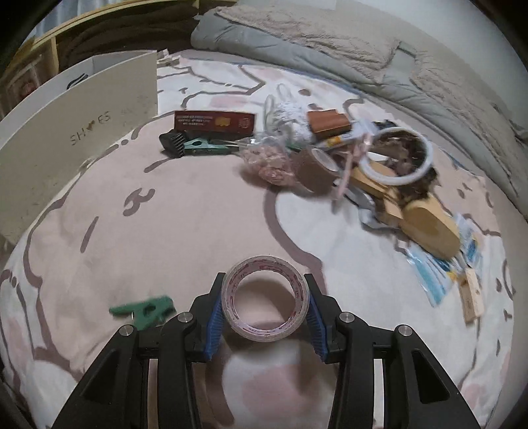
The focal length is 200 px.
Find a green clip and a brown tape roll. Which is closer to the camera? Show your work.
Green clip: at (149, 313), depth ≈ 10.5 cm
Brown tape roll: at (316, 170), depth ≈ 17.0 cm
Comparison: 10.5 < 17.0
Closer: green clip
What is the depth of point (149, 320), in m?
0.10
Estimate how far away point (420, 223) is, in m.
0.15
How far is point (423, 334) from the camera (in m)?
0.12
